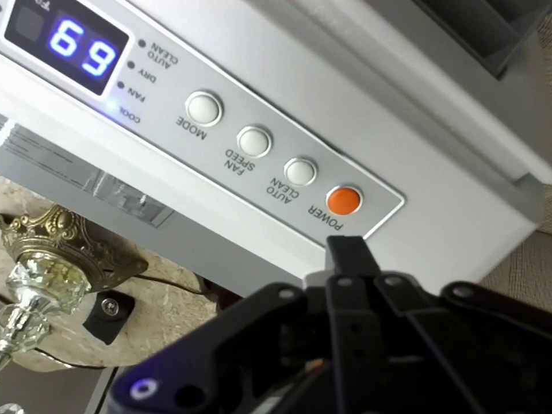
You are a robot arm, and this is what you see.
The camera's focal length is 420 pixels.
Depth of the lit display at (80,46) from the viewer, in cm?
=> ~17.1 centimeters
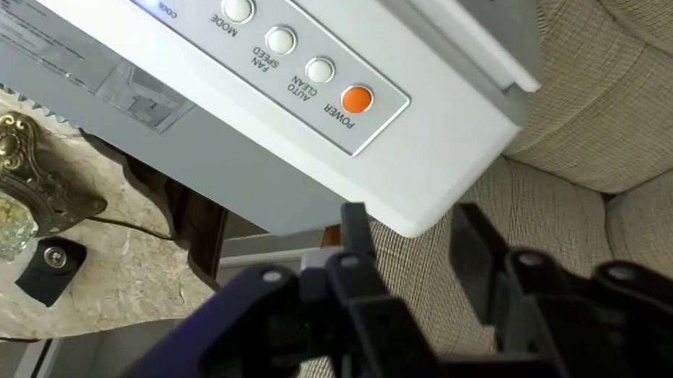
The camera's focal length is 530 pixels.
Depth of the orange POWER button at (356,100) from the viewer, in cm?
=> ~28.8 centimeters
